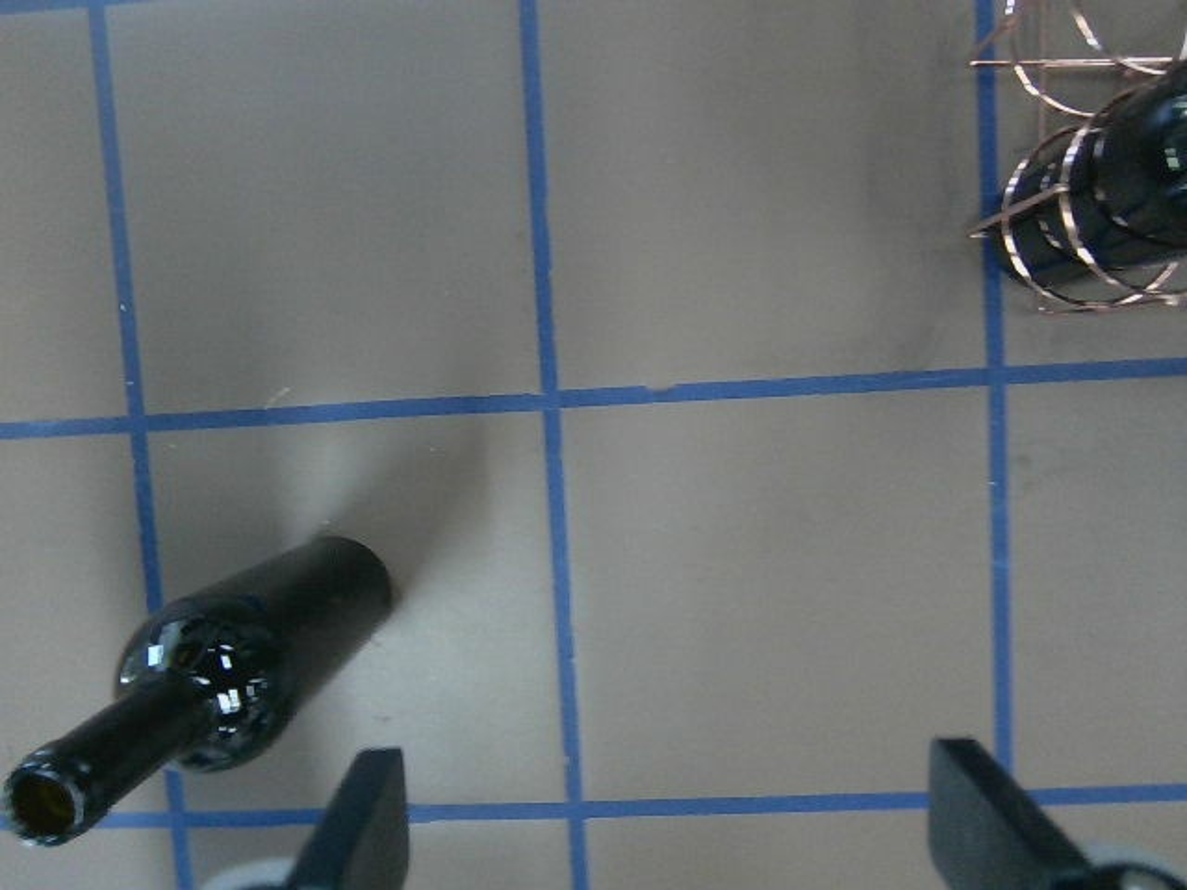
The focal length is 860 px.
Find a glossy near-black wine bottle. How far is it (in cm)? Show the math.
Pixel: (219, 668)
Opposite edges: (132, 636), (259, 753)
Size in pixels = √((259 - 132)² + (753 - 636)²) = 173 px
Physical size ≈ 6.9 cm
Depth = focal length × physical size / size in pixels = 860 × 6.9 / 173 = 34.3 cm
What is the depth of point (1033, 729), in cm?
48.0
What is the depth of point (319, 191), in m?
0.478
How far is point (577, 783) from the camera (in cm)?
49.8
